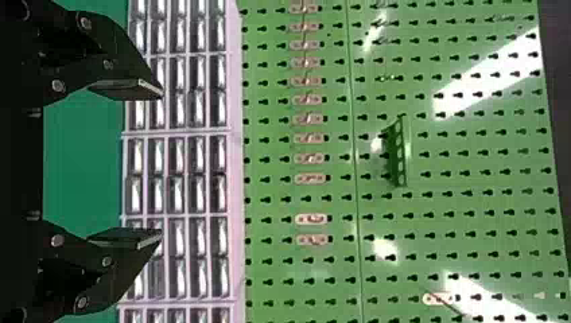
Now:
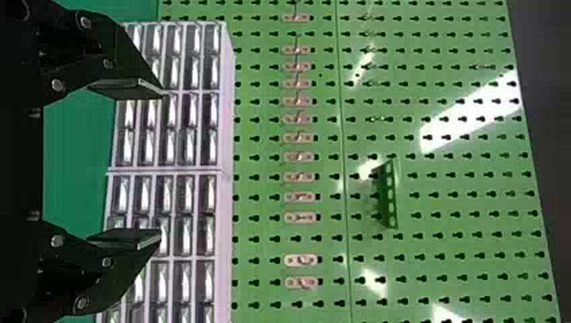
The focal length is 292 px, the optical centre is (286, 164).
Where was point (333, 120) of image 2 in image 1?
[342, 81]
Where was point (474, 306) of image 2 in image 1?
[482, 261]
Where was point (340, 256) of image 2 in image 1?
[349, 215]
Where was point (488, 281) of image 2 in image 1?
[496, 238]
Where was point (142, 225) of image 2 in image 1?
[157, 185]
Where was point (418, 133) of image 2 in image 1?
[429, 92]
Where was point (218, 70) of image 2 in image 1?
[224, 31]
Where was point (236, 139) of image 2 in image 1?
[245, 103]
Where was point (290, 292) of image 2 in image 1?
[301, 249]
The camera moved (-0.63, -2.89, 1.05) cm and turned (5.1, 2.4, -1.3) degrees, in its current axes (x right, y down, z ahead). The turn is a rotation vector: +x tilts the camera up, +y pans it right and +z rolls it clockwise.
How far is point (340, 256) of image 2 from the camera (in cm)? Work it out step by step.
In image 1: (349, 215)
Lens distortion: small
Without the rotation = (349, 215) rotated by (-5.1, -2.4, 1.3) degrees = (336, 243)
Shift in y = 243 - 256 = -13 px
Pixels from centre = 243 - 164 = 79 px
Depth = (focal length * move down - pixels from centre * move ahead) / shift = (292 * (-2.89) - 79 * 1.05) / (-13) = (-843.88 - 82.95) / (-13) = -926.83 / (-13) = 71.3 cm
